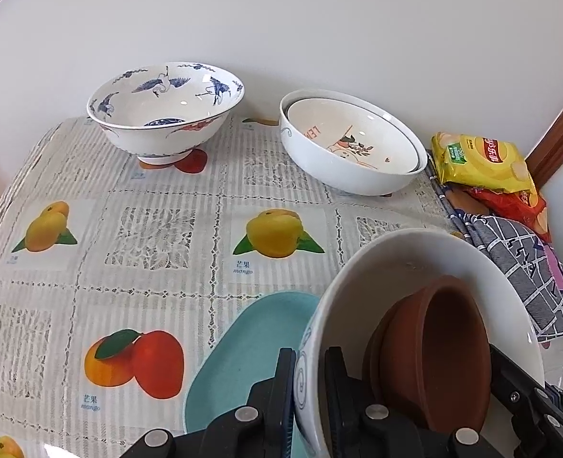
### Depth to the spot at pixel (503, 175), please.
Roughly 0.366 meters from the viewpoint.

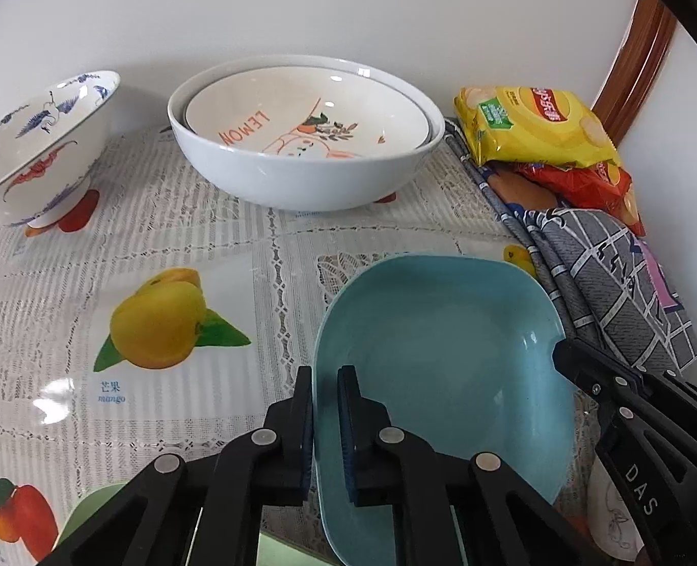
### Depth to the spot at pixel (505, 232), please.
Roughly 0.249 meters from the viewpoint.

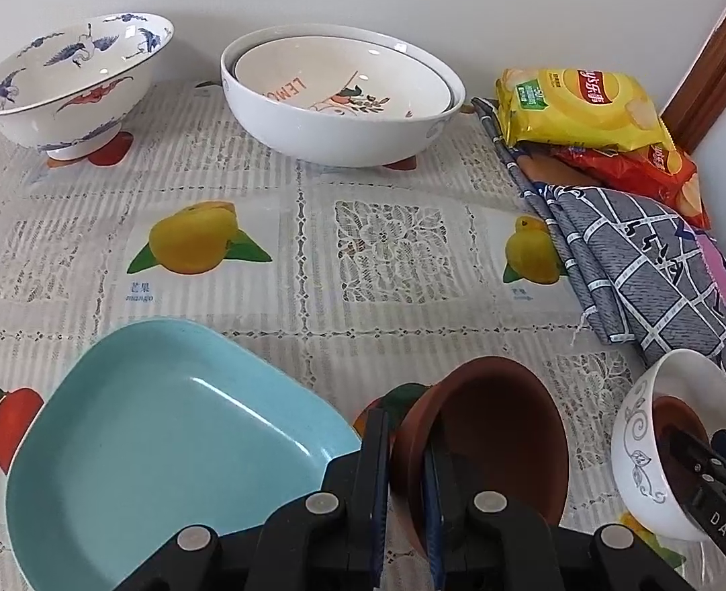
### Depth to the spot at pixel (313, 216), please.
Roughly 0.266 meters from the viewpoint.

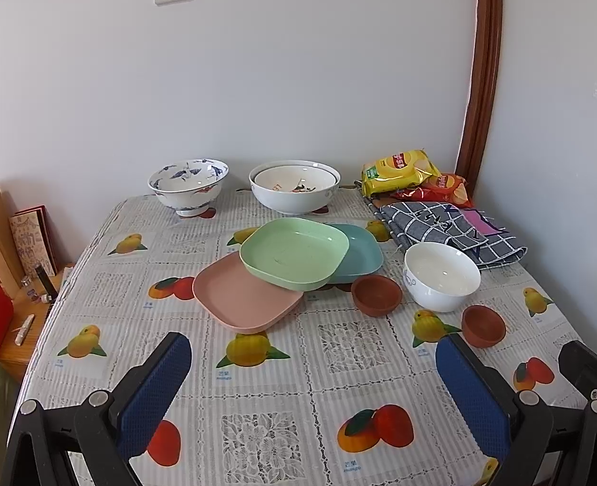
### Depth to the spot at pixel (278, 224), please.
Roughly 0.473 meters from the viewpoint.

